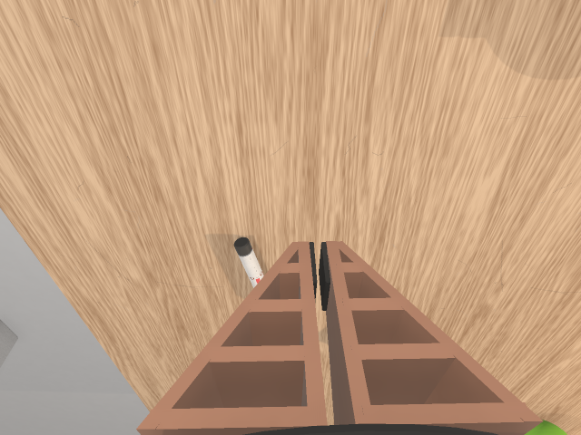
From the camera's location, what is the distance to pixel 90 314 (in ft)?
1.198

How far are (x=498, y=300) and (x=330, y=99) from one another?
0.241 metres

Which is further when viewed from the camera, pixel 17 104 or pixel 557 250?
pixel 557 250

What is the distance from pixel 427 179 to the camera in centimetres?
24.1

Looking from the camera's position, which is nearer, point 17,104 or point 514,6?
point 514,6

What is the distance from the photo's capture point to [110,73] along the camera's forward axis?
0.657 feet

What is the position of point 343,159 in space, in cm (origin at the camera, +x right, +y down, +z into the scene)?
(3.3, -3.6, 23.2)

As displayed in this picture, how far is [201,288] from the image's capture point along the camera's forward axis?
33.0 centimetres

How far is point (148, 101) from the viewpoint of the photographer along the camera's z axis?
0.210 metres

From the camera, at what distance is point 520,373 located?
41.9 cm

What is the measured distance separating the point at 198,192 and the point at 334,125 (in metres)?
0.102

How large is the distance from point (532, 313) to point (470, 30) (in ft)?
0.885

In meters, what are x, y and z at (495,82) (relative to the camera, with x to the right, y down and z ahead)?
(0.106, -0.071, 0.196)

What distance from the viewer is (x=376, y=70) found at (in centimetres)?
19.4

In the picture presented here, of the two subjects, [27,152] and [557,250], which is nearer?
[27,152]

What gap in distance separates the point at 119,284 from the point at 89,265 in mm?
30

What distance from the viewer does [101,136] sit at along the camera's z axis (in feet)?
0.744
